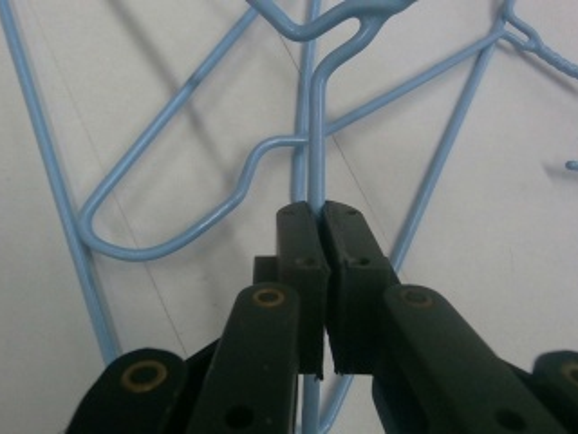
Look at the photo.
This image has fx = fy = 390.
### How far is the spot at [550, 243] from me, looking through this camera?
189 mm.

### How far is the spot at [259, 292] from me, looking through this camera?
71 mm.

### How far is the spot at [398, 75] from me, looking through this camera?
187 mm.

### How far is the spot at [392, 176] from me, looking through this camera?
175 mm.

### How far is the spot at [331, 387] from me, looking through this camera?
150 mm.

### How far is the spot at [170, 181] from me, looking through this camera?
151 mm.

